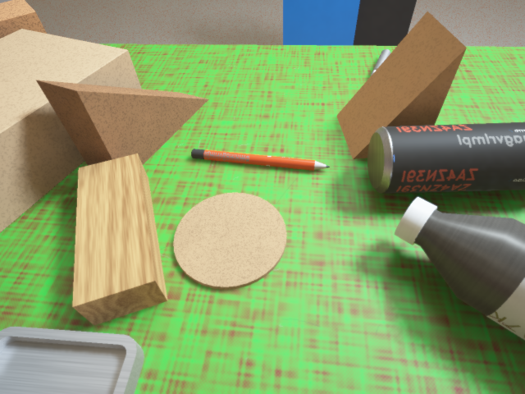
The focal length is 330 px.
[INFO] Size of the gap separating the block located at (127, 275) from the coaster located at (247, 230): 1 centimetre
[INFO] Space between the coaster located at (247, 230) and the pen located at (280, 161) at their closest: 4 centimetres
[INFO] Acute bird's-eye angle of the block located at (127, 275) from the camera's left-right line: 71°
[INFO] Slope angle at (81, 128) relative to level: 90°
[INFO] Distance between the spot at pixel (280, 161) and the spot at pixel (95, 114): 15 centimetres
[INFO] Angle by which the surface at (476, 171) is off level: 70°
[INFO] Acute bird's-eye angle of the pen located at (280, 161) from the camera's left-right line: 11°
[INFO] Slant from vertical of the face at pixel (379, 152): 0°
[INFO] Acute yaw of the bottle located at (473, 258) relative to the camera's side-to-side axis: 43°
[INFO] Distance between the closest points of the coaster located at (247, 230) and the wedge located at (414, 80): 9 centimetres
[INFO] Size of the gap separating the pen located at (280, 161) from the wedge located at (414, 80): 3 centimetres
